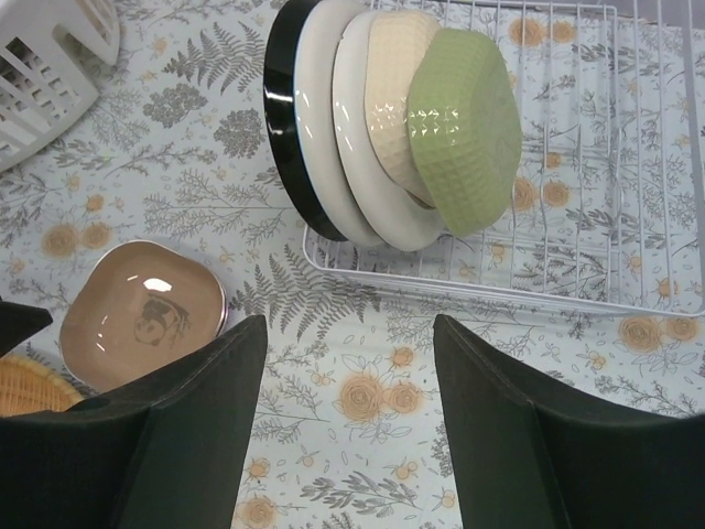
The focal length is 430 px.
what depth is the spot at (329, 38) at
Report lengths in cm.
~30.0 cm
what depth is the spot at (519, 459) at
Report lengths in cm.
~7.4 cm
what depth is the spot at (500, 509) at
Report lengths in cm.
~8.4 cm
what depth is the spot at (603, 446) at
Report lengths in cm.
~5.0 cm
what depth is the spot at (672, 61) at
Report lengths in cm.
~48.4 cm
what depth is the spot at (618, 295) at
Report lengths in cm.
~42.9 cm
